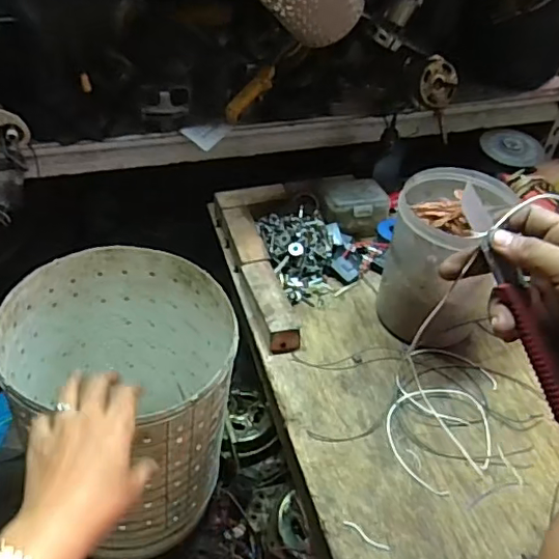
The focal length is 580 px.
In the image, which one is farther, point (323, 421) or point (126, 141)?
point (126, 141)

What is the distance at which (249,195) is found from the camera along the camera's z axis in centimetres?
87.6

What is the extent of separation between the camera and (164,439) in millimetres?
582

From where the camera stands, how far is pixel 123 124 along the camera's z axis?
877 mm

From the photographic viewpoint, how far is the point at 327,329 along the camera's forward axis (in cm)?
73.7

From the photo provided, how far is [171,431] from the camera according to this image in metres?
0.586

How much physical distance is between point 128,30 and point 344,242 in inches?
18.94

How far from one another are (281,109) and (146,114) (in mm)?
268

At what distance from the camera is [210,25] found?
942 millimetres

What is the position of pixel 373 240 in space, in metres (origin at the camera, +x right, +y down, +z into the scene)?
(0.142, -0.059, 0.869)

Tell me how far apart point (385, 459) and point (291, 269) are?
0.943ft

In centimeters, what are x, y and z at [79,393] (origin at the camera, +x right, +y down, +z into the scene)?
(-16.3, 9.3, 46.8)

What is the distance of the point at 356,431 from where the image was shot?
2.076 feet

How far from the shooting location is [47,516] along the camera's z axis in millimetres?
377

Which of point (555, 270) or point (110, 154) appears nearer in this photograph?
point (555, 270)

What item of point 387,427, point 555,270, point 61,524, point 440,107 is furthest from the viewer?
point 440,107

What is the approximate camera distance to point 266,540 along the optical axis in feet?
2.664

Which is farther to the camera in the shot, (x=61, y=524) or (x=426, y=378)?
(x=426, y=378)

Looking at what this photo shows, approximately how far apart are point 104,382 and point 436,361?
0.409 metres

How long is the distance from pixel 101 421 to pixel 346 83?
69.2 centimetres

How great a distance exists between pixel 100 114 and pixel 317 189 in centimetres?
34.2

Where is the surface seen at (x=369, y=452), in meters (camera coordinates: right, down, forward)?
(0.096, 0.185, 0.616)

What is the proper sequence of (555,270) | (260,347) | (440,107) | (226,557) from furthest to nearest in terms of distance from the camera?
(440,107) → (226,557) → (260,347) → (555,270)
